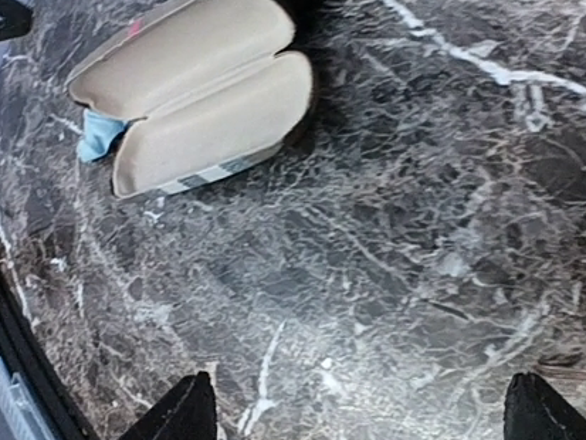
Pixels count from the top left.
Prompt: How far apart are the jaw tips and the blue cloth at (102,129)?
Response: 12.0 in

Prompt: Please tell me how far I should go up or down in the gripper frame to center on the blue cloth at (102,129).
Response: 1.4 in down

